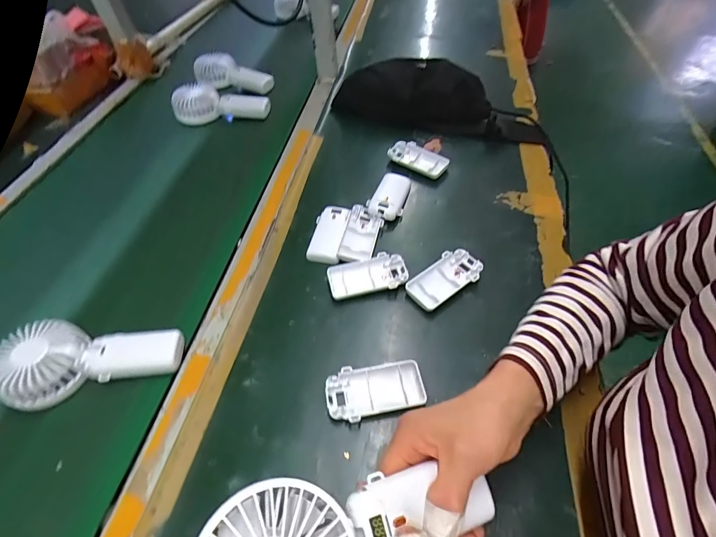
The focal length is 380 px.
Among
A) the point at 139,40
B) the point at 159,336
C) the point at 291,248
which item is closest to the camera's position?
the point at 159,336

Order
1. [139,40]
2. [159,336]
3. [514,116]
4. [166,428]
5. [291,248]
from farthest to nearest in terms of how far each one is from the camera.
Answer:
[139,40] > [514,116] > [291,248] > [159,336] > [166,428]

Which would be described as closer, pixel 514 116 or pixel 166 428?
pixel 166 428

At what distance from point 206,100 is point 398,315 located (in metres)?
0.596

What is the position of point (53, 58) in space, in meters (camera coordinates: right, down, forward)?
(-0.616, -0.426, 0.767)

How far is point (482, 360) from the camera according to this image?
15.66 inches

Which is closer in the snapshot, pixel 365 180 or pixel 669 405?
pixel 669 405

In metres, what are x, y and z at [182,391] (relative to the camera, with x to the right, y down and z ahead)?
(-0.179, 0.126, 0.388)

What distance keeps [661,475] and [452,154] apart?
1.698ft

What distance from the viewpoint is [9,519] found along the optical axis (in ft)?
1.191

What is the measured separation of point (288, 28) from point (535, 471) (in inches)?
32.79

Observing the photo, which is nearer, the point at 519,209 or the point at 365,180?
the point at 519,209

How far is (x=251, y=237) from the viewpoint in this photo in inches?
20.55

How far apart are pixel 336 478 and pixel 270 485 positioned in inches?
5.68

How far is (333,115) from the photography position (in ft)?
2.491

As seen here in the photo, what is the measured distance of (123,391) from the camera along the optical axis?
1.472ft

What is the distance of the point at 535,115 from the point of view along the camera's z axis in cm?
71.0

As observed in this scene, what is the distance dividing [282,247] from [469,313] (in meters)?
0.259

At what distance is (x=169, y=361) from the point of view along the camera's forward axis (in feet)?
1.328

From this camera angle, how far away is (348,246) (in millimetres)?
493

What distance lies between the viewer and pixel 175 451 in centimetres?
35.1

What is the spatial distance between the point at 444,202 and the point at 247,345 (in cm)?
34.5

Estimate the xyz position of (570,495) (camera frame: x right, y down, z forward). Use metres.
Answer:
(0.175, 0.188, 0.313)
